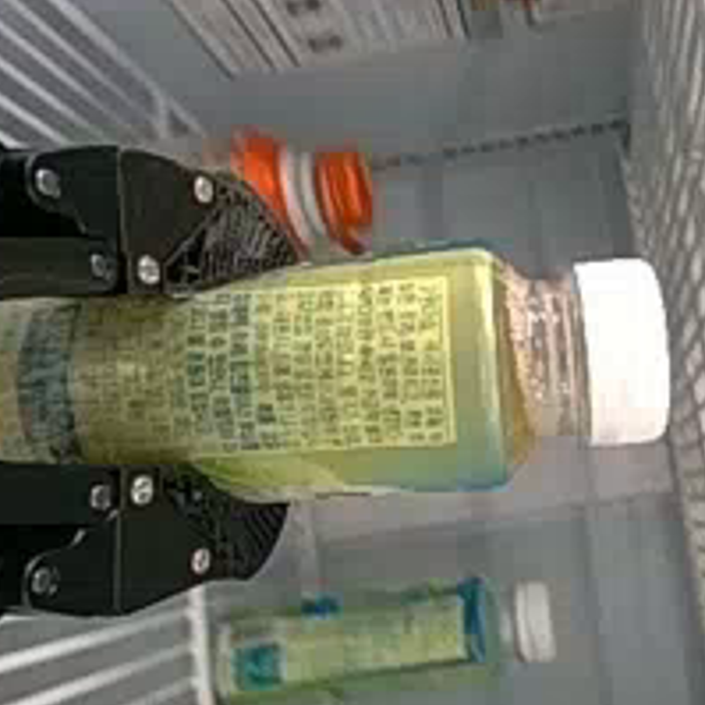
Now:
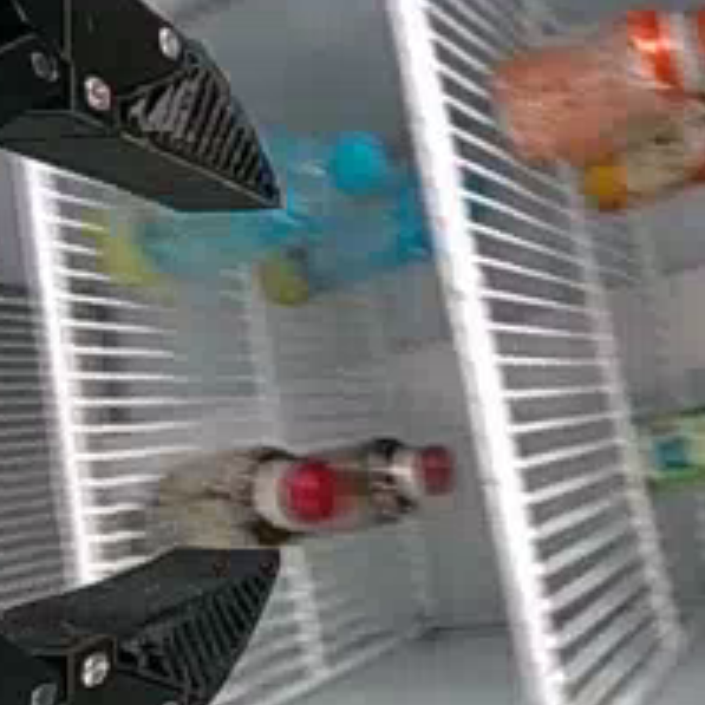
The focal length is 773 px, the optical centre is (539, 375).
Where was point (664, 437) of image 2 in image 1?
[250, 643]
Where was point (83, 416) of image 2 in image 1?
out of view
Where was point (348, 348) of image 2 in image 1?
out of view
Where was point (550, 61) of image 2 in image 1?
hidden
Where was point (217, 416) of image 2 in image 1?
out of view
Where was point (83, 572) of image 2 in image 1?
out of view
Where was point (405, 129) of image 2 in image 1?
hidden
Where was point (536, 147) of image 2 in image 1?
hidden
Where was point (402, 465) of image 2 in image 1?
out of view
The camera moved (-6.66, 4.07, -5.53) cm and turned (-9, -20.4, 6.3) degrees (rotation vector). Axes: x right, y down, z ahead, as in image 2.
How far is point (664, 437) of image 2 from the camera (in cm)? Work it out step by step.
In image 1: (250, 643)
Lens distortion: small
Without the rotation = (250, 643) rotated by (9, 20.4, -6.3) degrees = (564, 514)
Parallax in x = 564 − 664 = -100 px
Pixels from centre = 564 − 539 = 25 px
Depth = (focal length × move right − pixels from centre × move ahead) ÷ parallax = (773 × (-6.66) − 25 × (-5.53)) ÷ (-100) = (-5148.18 − (-138.25)) ÷ (-100) = -5009.93 ÷ (-100) = 50.1 cm
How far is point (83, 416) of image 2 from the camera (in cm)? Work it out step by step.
In image 1: out of view, so can't triangulate
Depth ≈ 47.9 cm
